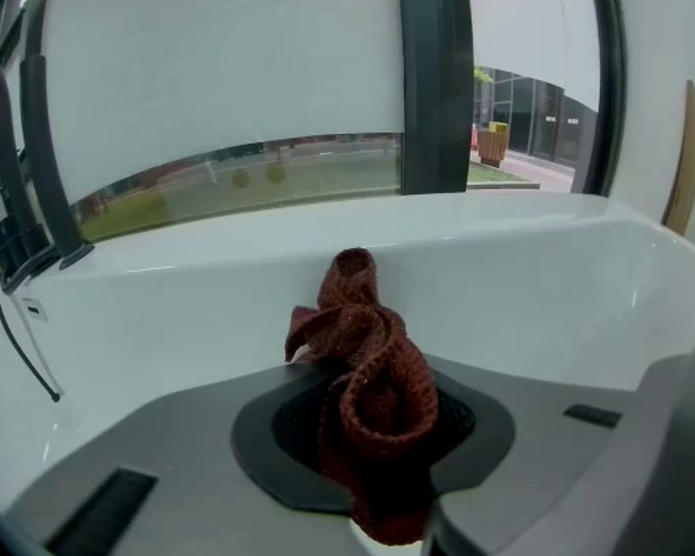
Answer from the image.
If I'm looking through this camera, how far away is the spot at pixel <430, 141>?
434 mm
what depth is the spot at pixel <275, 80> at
372 mm
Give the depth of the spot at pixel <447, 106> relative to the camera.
381 mm
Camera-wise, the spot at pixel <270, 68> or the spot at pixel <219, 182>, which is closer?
The spot at pixel <270, 68>
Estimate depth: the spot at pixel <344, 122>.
450 mm
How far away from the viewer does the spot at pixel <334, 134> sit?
481 mm
